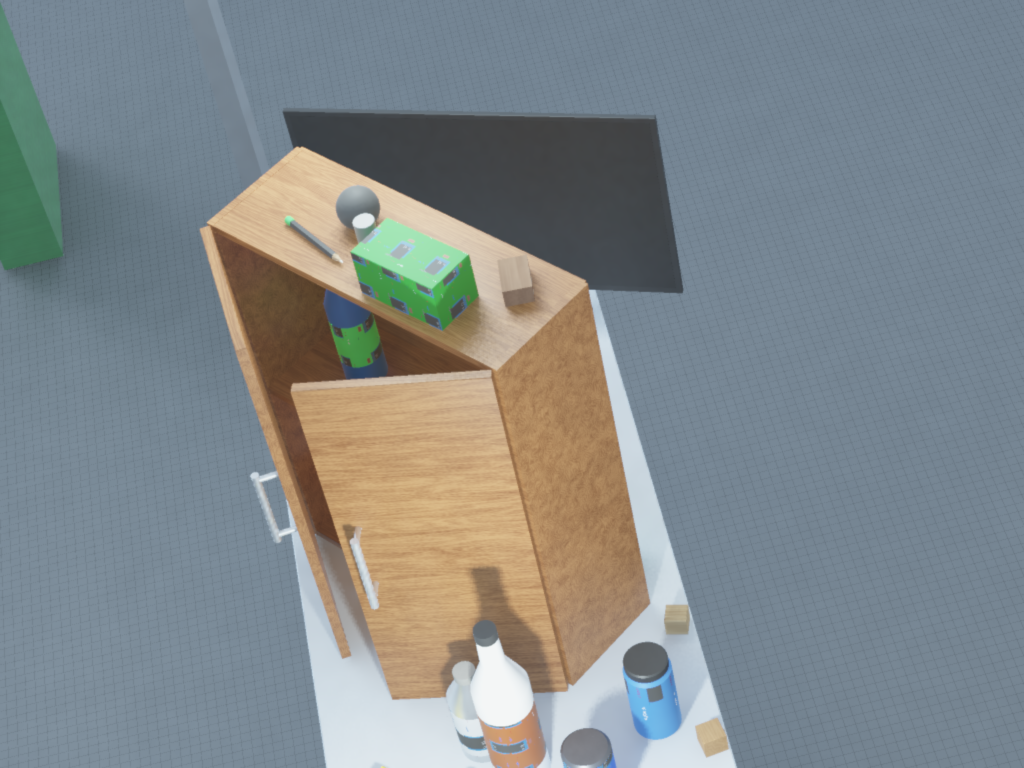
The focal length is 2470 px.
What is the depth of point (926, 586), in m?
4.383
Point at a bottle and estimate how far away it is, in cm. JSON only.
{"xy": [355, 338], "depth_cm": 331.2}
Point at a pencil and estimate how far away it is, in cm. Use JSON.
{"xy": [312, 238], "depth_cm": 313.0}
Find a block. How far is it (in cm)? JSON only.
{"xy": [516, 280], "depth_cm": 299.1}
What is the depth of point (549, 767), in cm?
326.9
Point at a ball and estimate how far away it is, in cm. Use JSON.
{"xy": [356, 204], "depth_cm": 310.0}
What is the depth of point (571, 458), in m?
3.133
